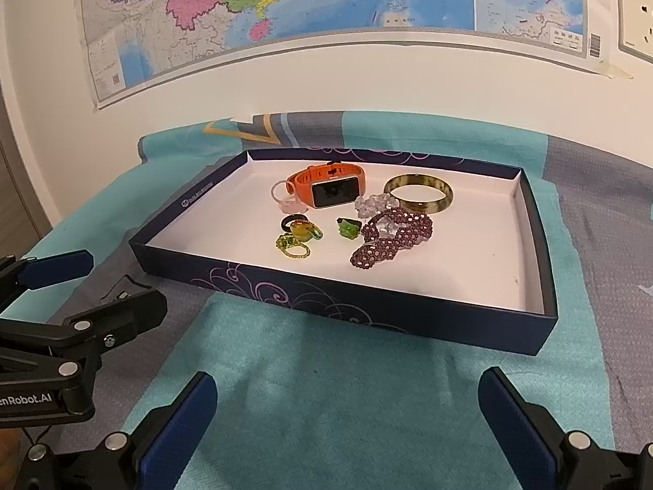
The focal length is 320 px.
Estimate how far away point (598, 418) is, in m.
0.12
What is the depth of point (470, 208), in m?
0.26
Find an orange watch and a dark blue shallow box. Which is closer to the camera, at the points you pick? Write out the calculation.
Orange watch: pixel (328, 185), depth ≈ 26.4 cm
Dark blue shallow box: pixel (456, 265), depth ≈ 20.8 cm
Comparison: 20.8 < 26.4
Closer: dark blue shallow box
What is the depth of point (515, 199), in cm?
26.4
